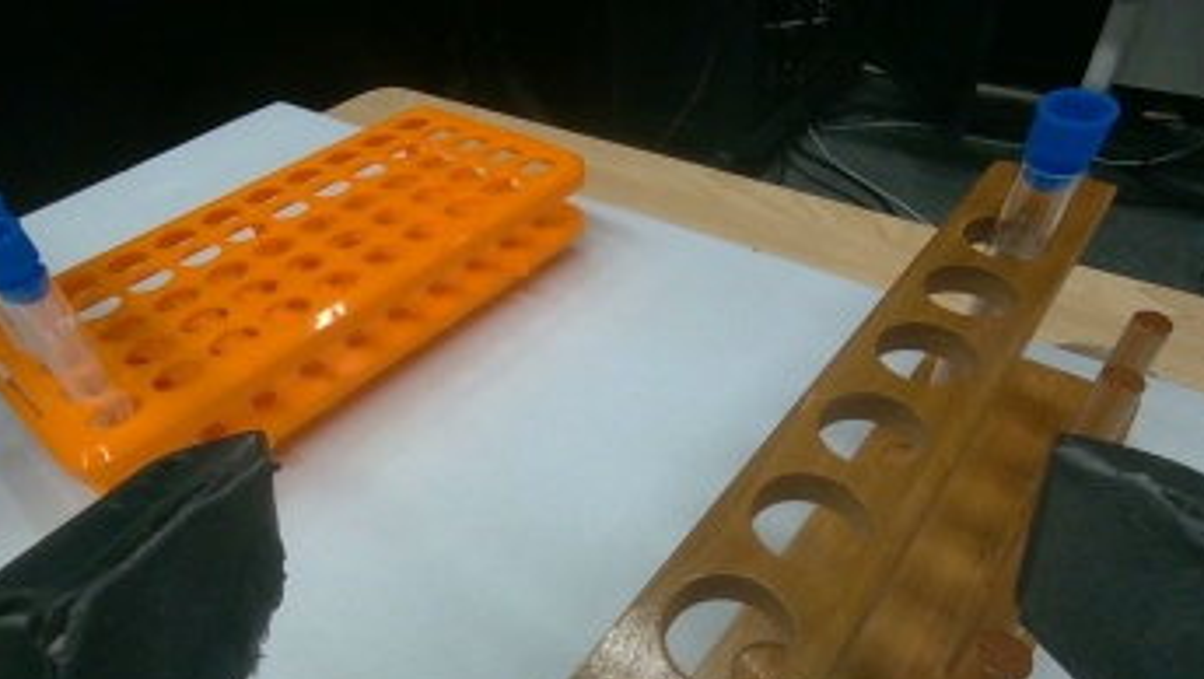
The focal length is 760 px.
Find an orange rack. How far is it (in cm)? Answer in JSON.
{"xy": [253, 306], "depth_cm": 28.7}
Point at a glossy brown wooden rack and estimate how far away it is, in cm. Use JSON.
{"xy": [908, 621], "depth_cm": 20.6}
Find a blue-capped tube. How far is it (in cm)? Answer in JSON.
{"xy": [1079, 113], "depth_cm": 18.1}
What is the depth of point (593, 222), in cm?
40.1
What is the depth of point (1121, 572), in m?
0.072
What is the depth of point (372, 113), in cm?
58.4
